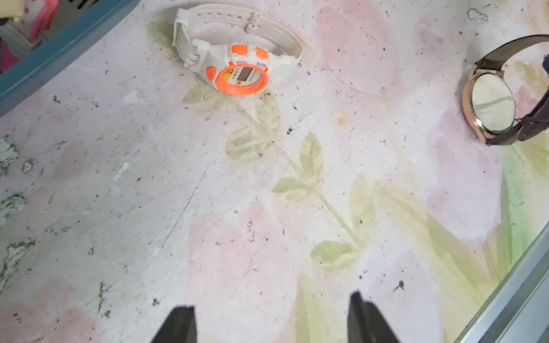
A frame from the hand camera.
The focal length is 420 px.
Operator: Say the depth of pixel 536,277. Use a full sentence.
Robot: Pixel 536,277 has a depth from the camera of 0.284 meters.
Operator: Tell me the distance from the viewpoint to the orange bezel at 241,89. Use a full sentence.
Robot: In camera coordinates, the orange bezel at 241,89 has a depth of 0.209 meters.
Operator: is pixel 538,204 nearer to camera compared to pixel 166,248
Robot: No
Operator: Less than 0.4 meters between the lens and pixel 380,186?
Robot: Yes
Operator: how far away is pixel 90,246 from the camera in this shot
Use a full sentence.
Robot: Seen from the camera, pixel 90,246 lies at a depth of 0.192 meters.
